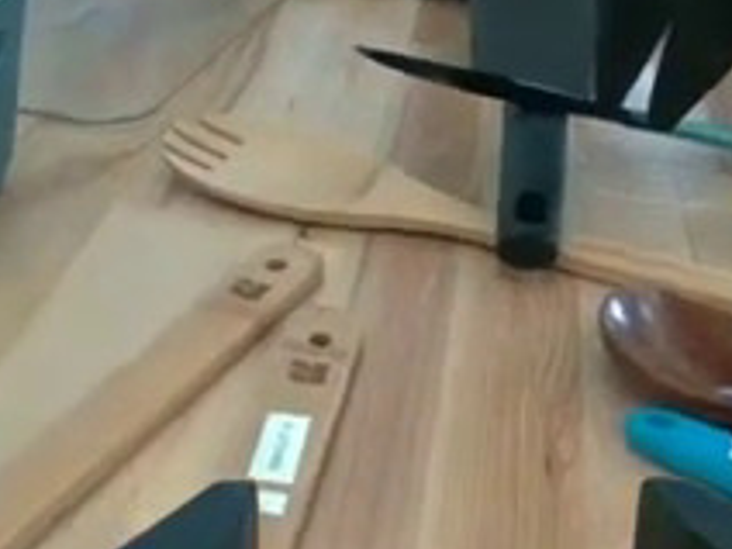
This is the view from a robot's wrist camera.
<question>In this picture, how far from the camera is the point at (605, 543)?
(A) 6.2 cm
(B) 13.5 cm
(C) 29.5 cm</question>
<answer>C</answer>
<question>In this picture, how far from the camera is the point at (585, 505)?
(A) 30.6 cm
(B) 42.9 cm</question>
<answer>A</answer>
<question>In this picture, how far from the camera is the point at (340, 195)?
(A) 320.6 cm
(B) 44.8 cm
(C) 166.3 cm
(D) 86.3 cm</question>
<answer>B</answer>
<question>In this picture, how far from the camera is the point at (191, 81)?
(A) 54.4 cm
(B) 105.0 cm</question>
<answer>A</answer>
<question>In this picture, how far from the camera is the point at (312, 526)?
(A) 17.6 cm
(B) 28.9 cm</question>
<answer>B</answer>
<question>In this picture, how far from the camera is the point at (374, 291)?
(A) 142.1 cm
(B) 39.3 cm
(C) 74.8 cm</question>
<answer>B</answer>
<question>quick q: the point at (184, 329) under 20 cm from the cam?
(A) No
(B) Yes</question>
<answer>A</answer>
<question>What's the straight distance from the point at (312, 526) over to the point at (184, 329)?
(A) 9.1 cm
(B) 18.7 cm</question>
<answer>A</answer>
